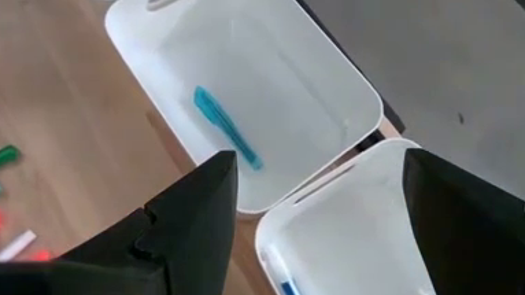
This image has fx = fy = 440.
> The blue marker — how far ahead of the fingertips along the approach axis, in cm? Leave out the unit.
25.2
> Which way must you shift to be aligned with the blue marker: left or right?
left
